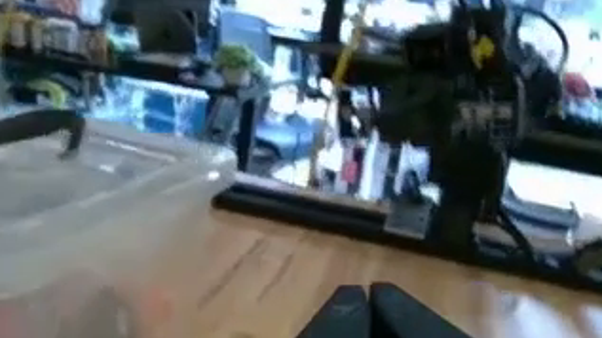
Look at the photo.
<question>Could you figure out which of the point at (x=302, y=253) and the point at (x=226, y=327) is farther away?</question>
<answer>The point at (x=302, y=253).</answer>
<question>Where along the depth axis is the point at (x=240, y=293), counting from the camera in cm?</question>
<answer>About 53.1 cm.</answer>
<question>Is the point at (x=82, y=232) at less than 14 cm from the camera?</question>
<answer>No.</answer>
<question>Based on this photo, what's the distance between the point at (x=226, y=327) and the point at (x=240, y=293) in cm?</question>
<answer>About 6.1 cm.</answer>
<question>Between the point at (x=302, y=253) and the point at (x=82, y=232), how far is it in cm?</question>
<answer>About 38.8 cm.</answer>
<question>Are the camera and the point at (x=209, y=321) separated by more than 70 cm?</question>
<answer>No.</answer>
<question>Depth of the point at (x=33, y=245) from the viewer in cm?</question>
<answer>About 25.4 cm.</answer>
<question>Say the depth of the point at (x=150, y=278). Use cm.</question>
<answer>About 37.6 cm.</answer>
